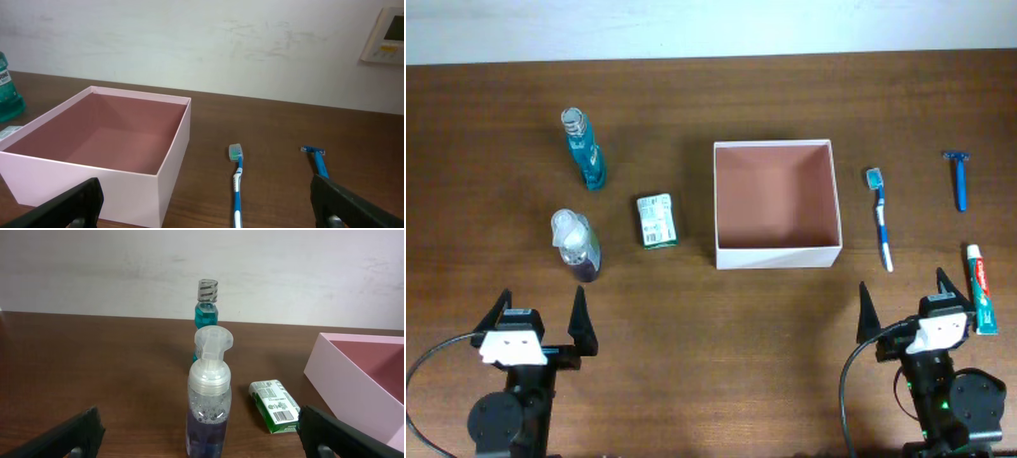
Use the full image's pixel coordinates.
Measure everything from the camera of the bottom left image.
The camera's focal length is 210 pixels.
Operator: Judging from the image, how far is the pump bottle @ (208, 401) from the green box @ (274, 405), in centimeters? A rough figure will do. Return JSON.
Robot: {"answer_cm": 16}
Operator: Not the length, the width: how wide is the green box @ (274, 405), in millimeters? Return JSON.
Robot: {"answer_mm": 57}
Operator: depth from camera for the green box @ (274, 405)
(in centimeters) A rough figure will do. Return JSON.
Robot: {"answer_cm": 30}
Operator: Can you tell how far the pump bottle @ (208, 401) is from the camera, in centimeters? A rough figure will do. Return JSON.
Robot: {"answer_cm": 18}
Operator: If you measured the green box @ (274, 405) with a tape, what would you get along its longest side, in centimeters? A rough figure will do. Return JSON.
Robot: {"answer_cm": 9}
